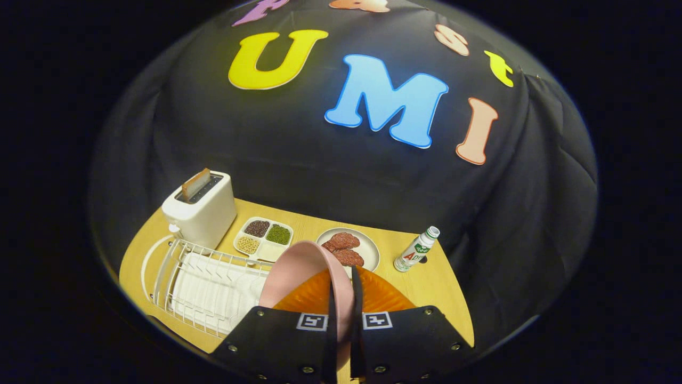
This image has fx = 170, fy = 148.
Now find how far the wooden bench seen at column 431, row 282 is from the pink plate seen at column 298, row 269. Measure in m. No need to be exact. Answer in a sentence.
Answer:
The distance is about 0.50 meters.
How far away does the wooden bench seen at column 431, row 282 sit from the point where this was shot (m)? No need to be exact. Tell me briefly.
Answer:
Roughly 0.48 meters.
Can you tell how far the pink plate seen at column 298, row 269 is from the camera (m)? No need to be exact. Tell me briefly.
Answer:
Roughly 0.20 meters.
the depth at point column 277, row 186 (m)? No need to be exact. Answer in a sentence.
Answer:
I'd estimate 0.60 meters.
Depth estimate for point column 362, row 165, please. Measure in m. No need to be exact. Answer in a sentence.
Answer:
It's about 0.57 meters away.
